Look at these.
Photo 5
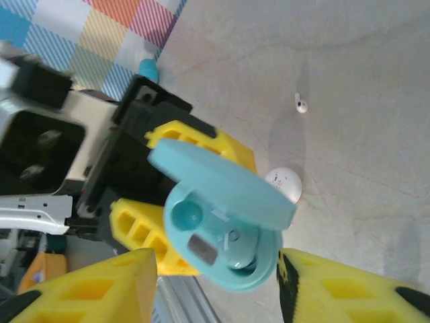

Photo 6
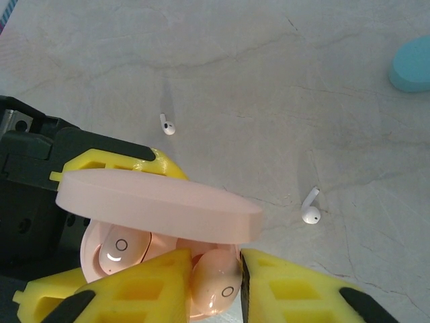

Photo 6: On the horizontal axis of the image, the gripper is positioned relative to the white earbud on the left.
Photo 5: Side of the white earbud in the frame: right.
